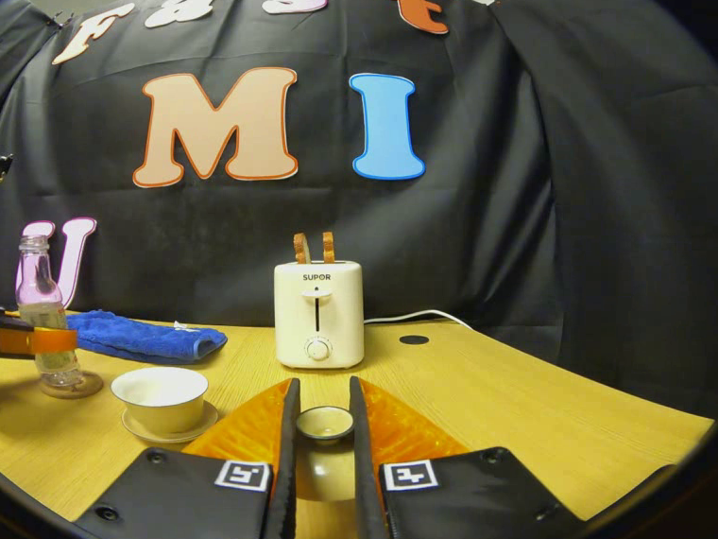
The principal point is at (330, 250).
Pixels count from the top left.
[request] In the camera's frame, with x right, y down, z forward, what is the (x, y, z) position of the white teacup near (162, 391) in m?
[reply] (-0.164, 0.156, 0.236)
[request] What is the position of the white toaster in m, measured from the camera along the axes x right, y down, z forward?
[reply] (-0.018, 0.057, 0.418)
